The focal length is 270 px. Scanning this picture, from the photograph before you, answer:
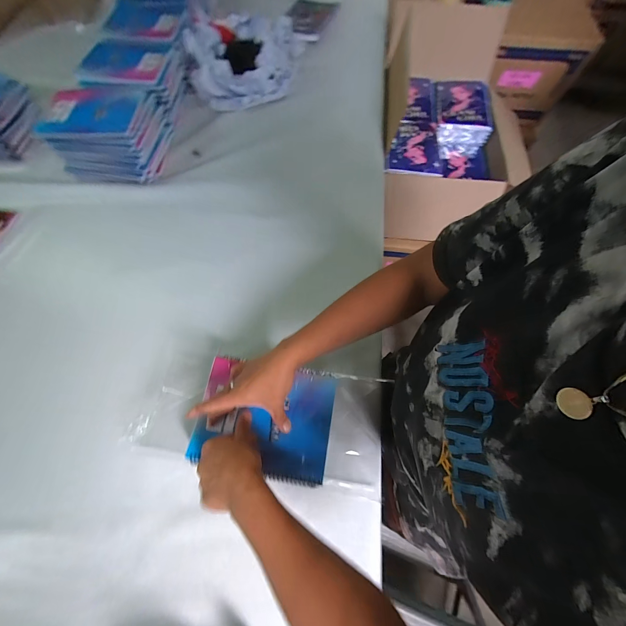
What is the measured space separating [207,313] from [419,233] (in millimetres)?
637

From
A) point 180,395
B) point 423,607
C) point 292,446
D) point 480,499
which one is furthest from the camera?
point 423,607

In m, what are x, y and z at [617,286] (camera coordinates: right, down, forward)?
(0.171, -0.015, 0.153)

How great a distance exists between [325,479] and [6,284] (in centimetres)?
73.3

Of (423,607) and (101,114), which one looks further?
(423,607)

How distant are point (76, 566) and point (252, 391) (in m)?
0.369

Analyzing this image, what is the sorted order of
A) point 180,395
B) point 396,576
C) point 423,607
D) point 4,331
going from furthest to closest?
point 396,576 → point 423,607 → point 4,331 → point 180,395

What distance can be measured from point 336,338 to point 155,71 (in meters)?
0.767

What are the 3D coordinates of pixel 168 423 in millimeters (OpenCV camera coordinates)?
(-239, 182, 448)

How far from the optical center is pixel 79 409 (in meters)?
0.474

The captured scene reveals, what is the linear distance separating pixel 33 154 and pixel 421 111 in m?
1.048

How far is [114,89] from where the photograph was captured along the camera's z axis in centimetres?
61.2

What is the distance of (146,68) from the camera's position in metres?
0.642

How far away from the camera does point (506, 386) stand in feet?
0.661

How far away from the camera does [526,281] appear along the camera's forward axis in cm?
20.1

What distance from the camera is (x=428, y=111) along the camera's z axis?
79.4 cm

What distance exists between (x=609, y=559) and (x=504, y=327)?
13.5cm

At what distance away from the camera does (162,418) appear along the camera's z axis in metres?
0.451

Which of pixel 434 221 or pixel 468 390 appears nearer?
pixel 468 390

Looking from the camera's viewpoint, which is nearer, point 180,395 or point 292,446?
point 292,446

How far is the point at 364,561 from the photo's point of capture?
0.376 m

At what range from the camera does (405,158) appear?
73.2 centimetres

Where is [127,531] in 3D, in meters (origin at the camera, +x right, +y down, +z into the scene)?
(-0.276, 0.325, 0.405)
